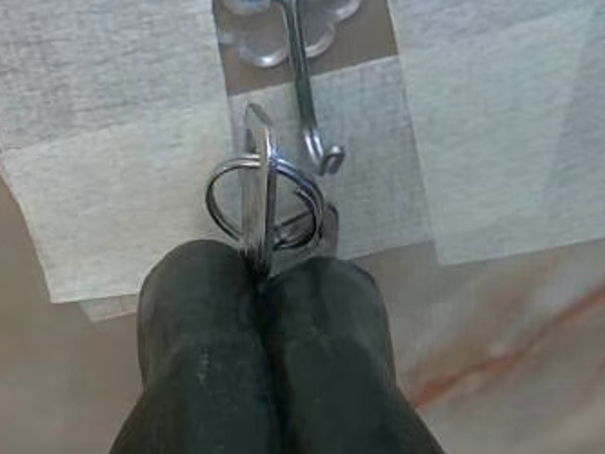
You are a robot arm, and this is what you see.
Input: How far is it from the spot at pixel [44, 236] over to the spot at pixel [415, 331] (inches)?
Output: Around 2.7 inches.
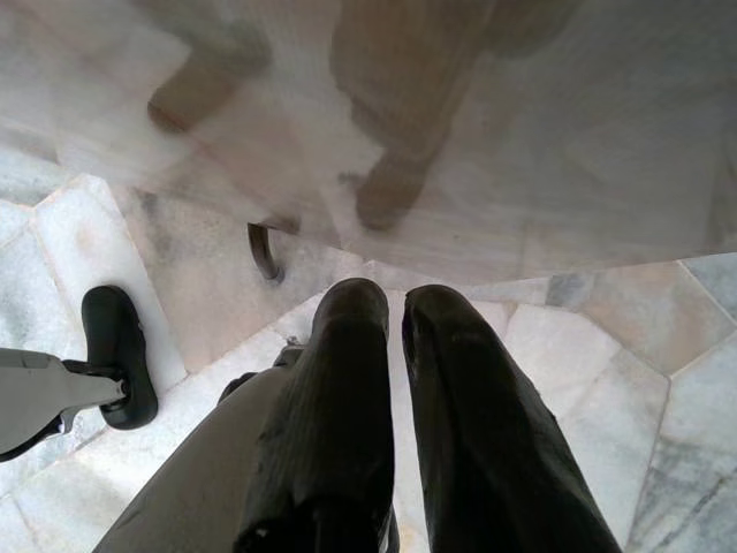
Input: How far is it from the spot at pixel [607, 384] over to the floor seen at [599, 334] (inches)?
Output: Around 2.9 inches.
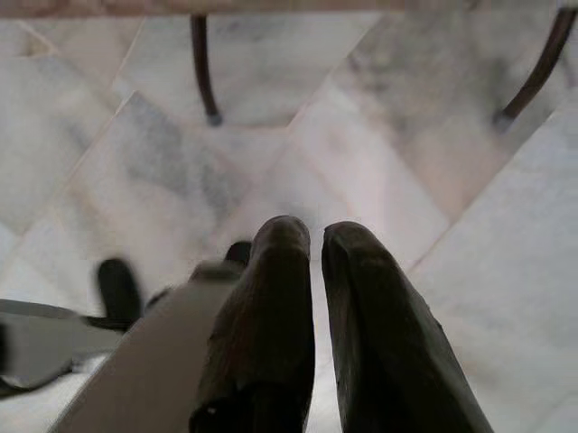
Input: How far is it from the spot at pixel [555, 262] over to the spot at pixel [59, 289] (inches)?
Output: Around 33.0 inches.
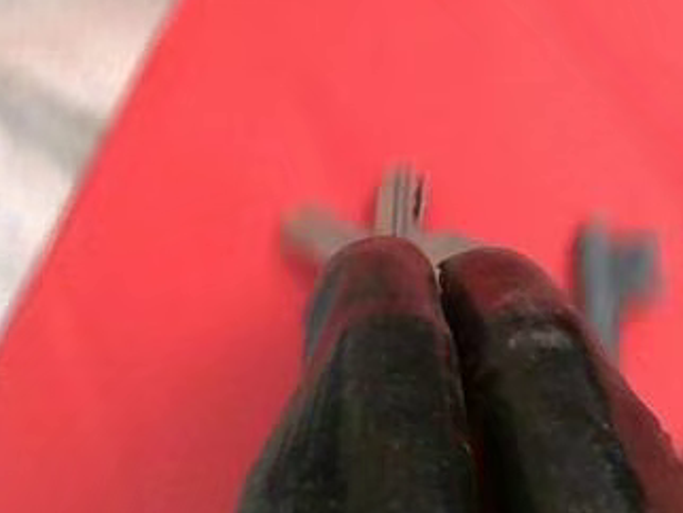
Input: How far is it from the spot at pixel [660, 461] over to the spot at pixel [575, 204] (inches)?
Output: Around 3.4 inches.
